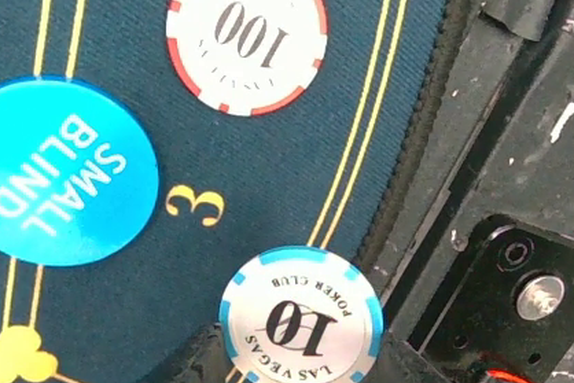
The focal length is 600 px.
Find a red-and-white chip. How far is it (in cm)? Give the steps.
Location: (245, 15)
Edge pixels: (166, 30), (327, 30)
Size in the image = 327 - 166 = 161 px
Real size ≈ 4.0 cm
Distance = focal length × real size / size in the image = 600 × 4.0 / 161 = 14.9 cm
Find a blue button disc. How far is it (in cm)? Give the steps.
Location: (51, 166)
Edge pixels: (51, 78), (51, 265)
Size in the image = 265 - 78 = 187 px
Real size ≈ 4.9 cm
Distance = focal length × real size / size in the image = 600 × 4.9 / 187 = 15.7 cm
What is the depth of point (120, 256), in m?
0.17
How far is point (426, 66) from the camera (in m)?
0.17
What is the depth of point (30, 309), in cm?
17.2
